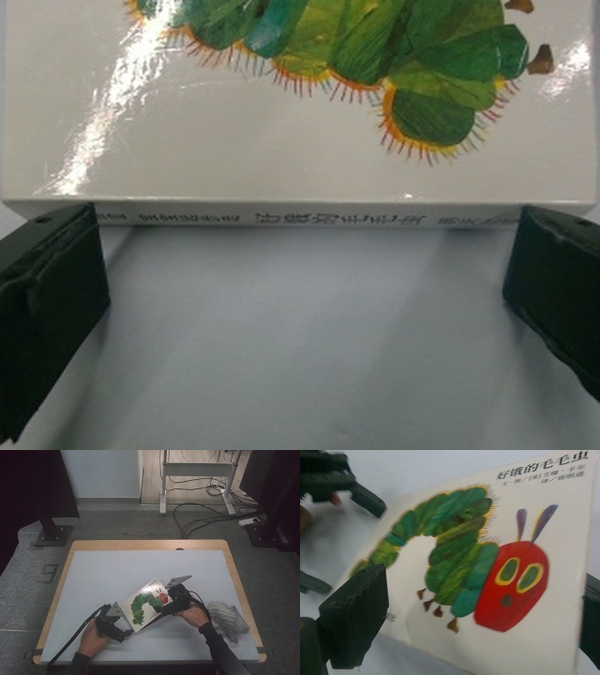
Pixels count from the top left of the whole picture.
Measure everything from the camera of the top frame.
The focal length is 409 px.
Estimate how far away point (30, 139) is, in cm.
8.0
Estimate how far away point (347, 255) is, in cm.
10.4
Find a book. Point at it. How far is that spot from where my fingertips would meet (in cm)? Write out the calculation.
Where the fingertips would meet: at (315, 232), depth ≈ 11.2 cm
Book: at (304, 141), depth ≈ 9.0 cm
Ahead = object depth − fingertip depth = 9.0 − 11.2 = -2.2 cm
Right of the fingertips ≈ -0.4 cm
Down from the fingertips ≈ -2.0 cm
Straight-line distance = √(ahead² + right² + down²) = √((-2.2)² + (-0.4)² + (-2.0)²) = 3.0 cm
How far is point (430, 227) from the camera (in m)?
0.102
